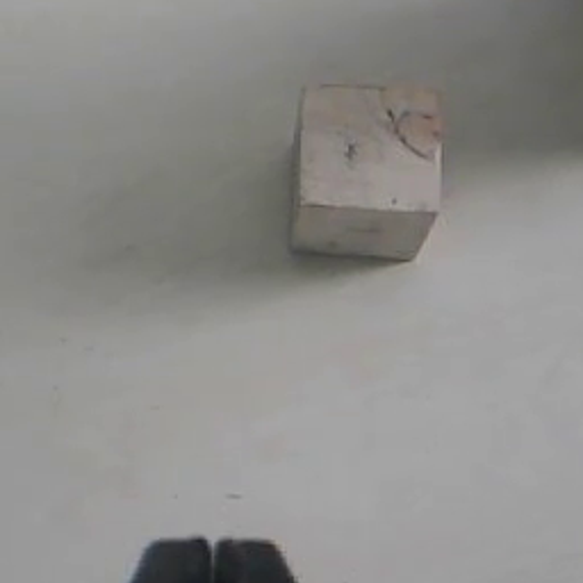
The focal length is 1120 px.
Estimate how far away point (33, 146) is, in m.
0.365
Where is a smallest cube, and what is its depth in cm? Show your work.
Location: (367, 142)
Edges: (366, 87), (366, 256)
Apparent size = 256 - 87 = 169 px
Real size: about 5.0 cm
Distance = focal length * real size / apparent size = 1120 * 5.0 / 169 = 33.1 cm
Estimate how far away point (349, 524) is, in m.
0.327
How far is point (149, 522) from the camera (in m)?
0.328
